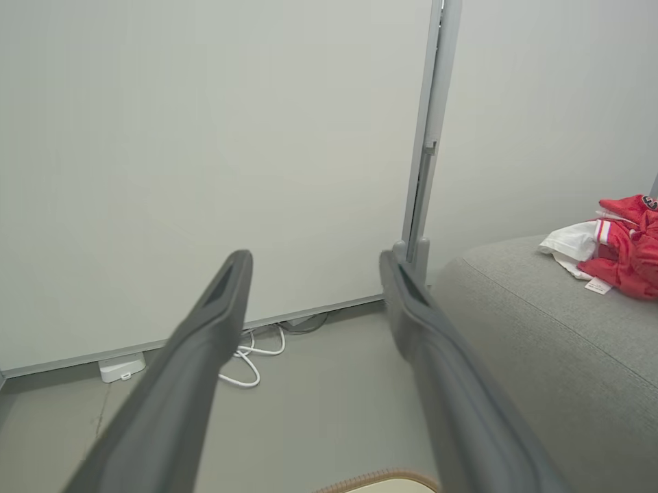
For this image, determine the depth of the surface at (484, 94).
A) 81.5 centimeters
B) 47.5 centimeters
A) 81.5 centimeters
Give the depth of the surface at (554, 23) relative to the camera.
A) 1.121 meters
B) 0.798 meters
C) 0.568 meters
B) 0.798 meters
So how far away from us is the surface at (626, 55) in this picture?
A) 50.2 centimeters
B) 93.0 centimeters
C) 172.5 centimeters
B) 93.0 centimeters
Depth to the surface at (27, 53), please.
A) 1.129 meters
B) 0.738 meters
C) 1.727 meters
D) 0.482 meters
D) 0.482 meters
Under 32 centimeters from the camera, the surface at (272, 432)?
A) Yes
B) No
B) No
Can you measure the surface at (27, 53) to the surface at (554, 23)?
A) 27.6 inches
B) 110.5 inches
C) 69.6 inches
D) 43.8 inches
D) 43.8 inches
